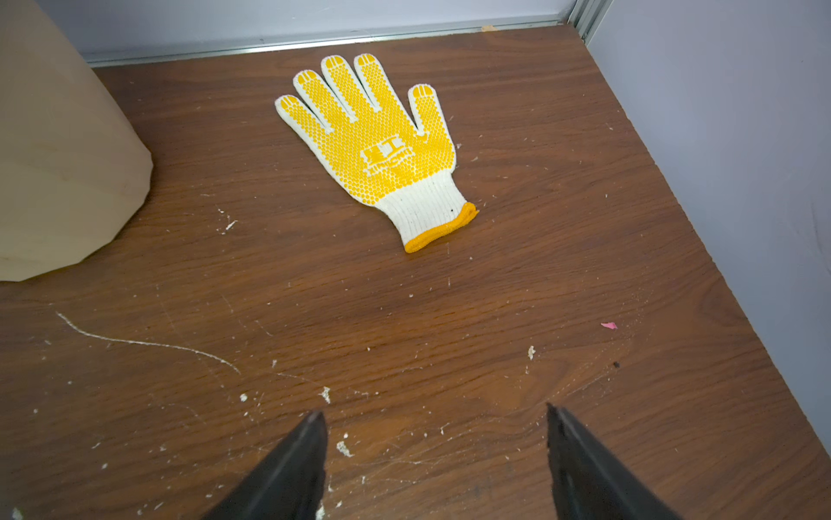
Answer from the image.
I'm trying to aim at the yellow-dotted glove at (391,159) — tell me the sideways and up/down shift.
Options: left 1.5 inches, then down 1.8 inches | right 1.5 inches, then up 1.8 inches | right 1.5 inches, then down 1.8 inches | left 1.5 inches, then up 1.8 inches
left 1.5 inches, then up 1.8 inches
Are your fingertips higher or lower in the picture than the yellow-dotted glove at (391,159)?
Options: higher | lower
lower
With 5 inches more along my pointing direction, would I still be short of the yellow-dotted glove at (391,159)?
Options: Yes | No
Yes
